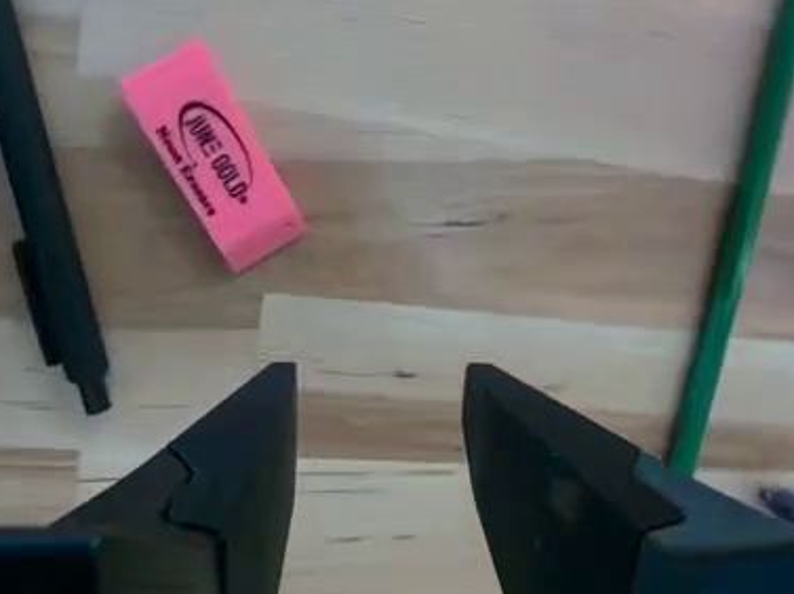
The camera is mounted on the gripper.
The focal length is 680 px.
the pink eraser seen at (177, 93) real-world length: 4.9 cm
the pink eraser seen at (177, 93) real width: 2.0 cm
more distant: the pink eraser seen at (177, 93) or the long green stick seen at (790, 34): the long green stick
